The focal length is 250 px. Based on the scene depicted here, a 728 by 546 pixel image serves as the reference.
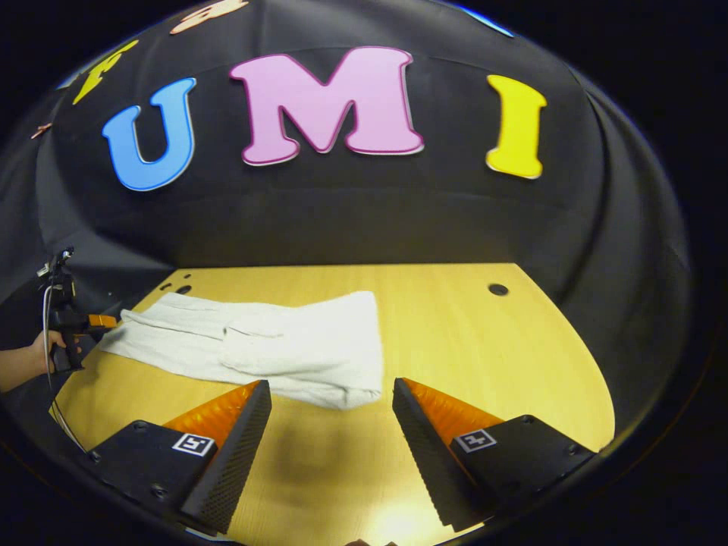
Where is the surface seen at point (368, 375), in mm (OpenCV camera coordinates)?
(12, 175, 339)

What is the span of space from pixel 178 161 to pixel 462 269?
2.600ft

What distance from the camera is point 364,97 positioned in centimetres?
36.0

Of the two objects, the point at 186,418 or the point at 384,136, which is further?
the point at 384,136

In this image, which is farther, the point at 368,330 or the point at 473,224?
the point at 473,224

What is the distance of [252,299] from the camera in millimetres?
549

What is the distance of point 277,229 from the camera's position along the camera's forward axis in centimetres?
57.4

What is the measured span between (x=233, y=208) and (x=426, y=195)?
18.17 inches

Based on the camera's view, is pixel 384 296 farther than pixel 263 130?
Yes

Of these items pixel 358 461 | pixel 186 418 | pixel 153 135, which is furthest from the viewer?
pixel 153 135

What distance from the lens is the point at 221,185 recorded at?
0.465 m

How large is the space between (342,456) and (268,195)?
0.580m

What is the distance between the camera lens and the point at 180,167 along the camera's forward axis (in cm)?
39.9

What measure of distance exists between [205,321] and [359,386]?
0.388 meters

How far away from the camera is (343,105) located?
1.216 feet

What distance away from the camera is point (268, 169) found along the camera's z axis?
0.456 metres

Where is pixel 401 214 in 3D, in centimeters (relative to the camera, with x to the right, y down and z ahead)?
(9.1, -15.4, 55.5)

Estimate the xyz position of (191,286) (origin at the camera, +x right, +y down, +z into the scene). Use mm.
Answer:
(-523, 44, 606)

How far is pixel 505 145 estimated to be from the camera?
1.368 ft

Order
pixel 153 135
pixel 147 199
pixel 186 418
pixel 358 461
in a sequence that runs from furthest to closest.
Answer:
1. pixel 147 199
2. pixel 153 135
3. pixel 358 461
4. pixel 186 418

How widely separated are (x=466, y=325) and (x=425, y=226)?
283 millimetres

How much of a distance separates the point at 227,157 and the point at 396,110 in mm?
377

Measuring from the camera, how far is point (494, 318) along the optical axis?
0.463 meters
